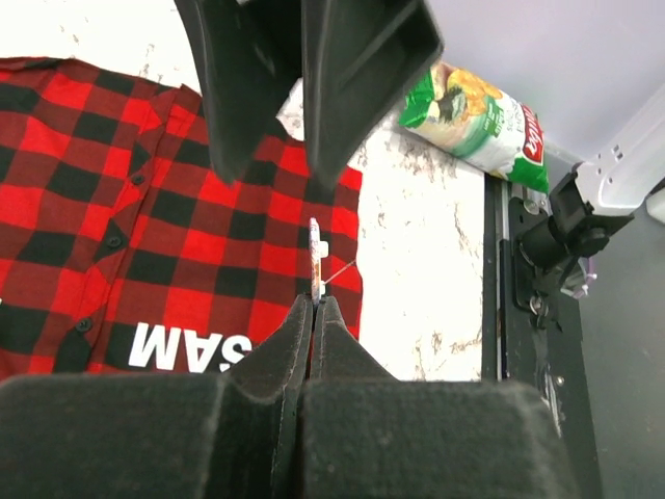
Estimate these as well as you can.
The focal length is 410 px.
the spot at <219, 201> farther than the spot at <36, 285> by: 112 mm.
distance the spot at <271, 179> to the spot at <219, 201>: 72 mm.
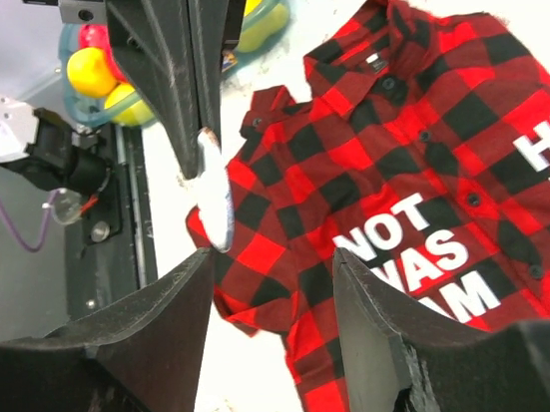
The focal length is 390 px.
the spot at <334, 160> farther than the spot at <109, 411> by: 361 mm.
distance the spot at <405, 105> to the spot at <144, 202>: 368 mm.
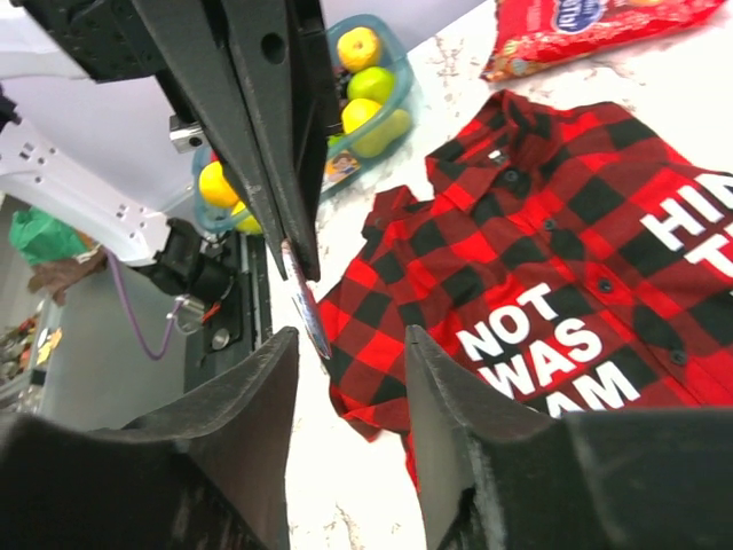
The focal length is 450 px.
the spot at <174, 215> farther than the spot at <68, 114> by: 135 mm.
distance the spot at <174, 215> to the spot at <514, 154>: 643 mm.
